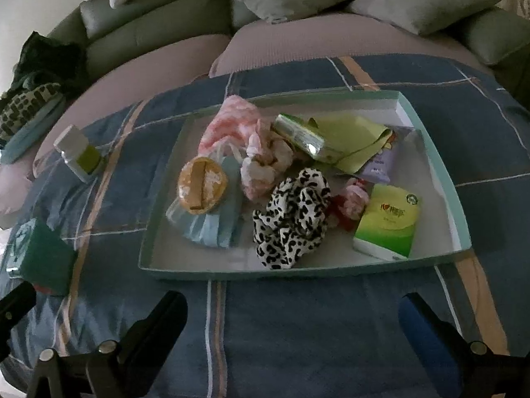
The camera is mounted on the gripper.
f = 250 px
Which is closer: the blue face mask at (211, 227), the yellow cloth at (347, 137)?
the blue face mask
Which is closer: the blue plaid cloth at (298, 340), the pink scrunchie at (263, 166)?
the blue plaid cloth
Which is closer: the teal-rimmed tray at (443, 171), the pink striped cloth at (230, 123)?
the teal-rimmed tray
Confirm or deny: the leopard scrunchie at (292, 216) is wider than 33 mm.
yes
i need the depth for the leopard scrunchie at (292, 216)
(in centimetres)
approximately 20.2 cm
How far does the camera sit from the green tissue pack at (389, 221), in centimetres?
approximately 19.8 cm
